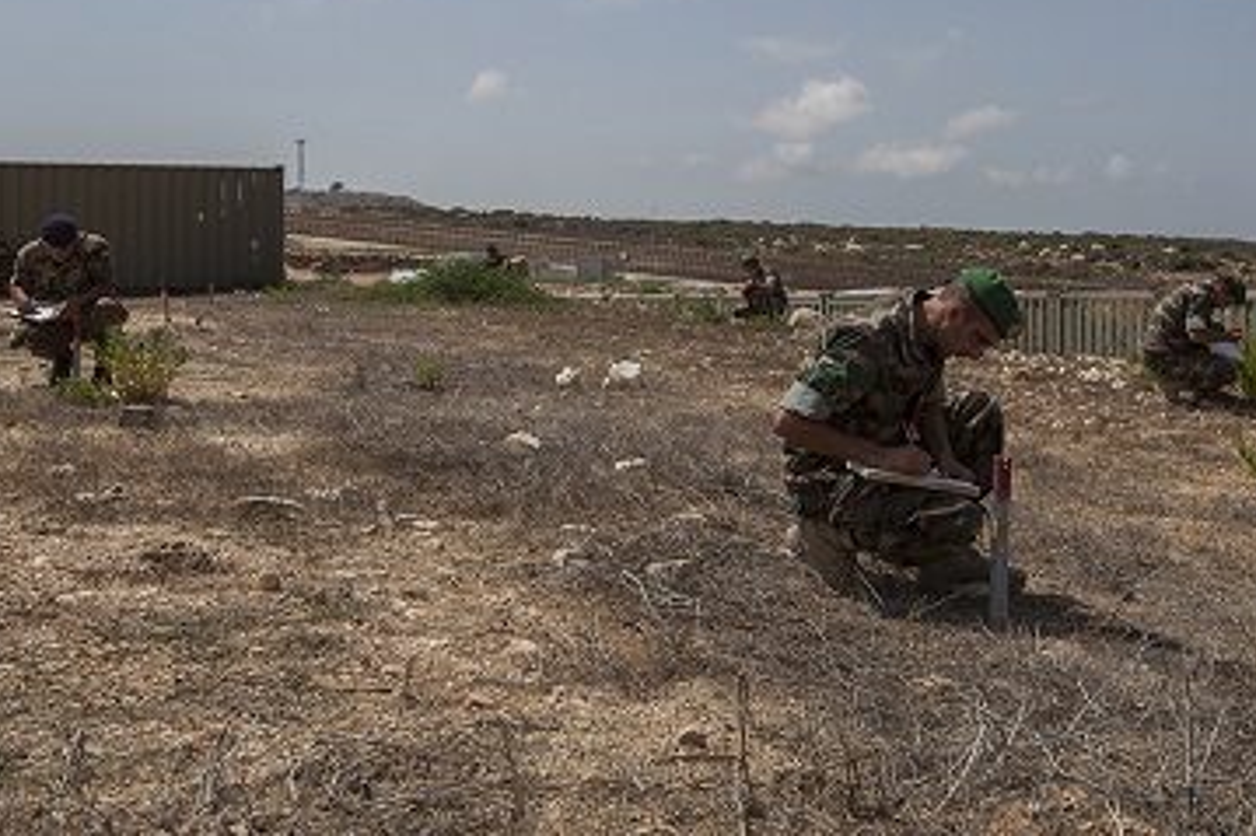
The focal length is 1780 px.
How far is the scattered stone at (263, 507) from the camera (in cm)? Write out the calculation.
Edges: (231, 505), (304, 508)
True size ~ 25.1 cm
Apparent size = sqrt((304 - 231)**2 + (508 - 505)**2) = 73 px
Distance from the camera = focal length * true size / apparent size = 1780 * 25.1 / 73 = 612.0 cm
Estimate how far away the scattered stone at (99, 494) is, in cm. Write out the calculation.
Edges: (74, 501), (125, 489)
True size ~ 18.8 cm
Apparent size = sqrt((125 - 74)**2 + (501 - 489)**2) = 52 px
Distance from the camera = focal length * true size / apparent size = 1780 * 18.8 / 52 = 643.5 cm
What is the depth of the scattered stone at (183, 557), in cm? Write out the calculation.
Edges: (138, 557), (216, 557)
True size ~ 23.1 cm
Apparent size = 216 - 138 = 78 px
Distance from the camera = focal length * true size / apparent size = 1780 * 23.1 / 78 = 527.2 cm
